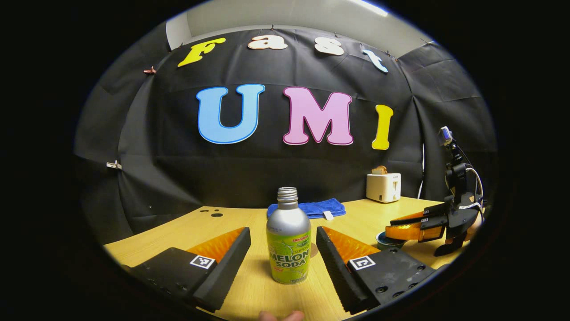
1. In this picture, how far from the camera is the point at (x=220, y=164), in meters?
0.547
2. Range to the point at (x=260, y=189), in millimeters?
578
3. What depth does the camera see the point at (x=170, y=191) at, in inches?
19.7
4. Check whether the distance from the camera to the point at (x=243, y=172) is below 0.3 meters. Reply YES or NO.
NO.
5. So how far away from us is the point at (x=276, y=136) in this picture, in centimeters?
55.8
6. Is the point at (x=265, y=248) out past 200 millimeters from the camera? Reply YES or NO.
YES.
